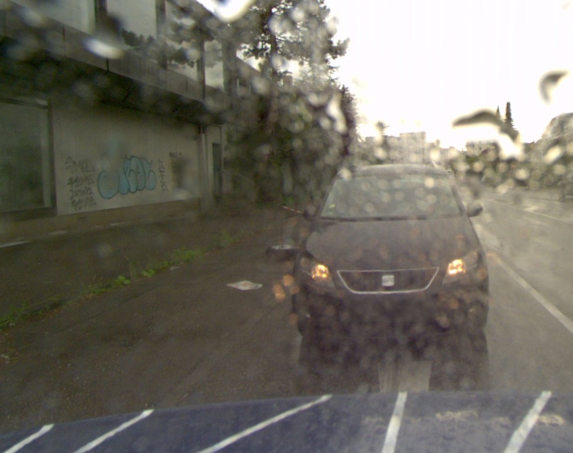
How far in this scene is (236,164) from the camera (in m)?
21.1

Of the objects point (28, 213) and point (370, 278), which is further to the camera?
point (28, 213)

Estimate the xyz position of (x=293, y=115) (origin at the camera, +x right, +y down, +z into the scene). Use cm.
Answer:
(54, -558, 2158)

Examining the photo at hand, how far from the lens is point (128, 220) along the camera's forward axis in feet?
47.4

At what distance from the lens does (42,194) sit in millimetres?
13596

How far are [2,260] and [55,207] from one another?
2696mm

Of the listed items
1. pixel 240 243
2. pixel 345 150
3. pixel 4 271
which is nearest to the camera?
pixel 4 271

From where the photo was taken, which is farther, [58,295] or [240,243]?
[240,243]

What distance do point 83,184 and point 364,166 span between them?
33621mm

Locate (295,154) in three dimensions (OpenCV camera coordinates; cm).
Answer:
(75, -403, 2406)

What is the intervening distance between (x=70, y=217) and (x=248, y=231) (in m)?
4.18

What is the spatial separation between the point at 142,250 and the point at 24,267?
6.54 feet

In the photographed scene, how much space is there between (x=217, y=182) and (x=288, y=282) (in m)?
15.7

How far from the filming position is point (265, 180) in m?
19.9

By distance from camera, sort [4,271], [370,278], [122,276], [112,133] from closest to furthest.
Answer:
[370,278] → [122,276] → [4,271] → [112,133]

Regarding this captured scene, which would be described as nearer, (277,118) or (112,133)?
(112,133)

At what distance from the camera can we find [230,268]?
8.33 m

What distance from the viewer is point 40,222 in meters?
11.5

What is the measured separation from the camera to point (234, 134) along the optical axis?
21.1 metres

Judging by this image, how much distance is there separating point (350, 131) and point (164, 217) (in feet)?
57.0

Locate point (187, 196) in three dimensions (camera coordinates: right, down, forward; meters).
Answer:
(-3.42, -1.20, 17.65)

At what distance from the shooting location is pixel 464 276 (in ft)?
11.1

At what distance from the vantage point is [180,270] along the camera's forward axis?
8435 millimetres
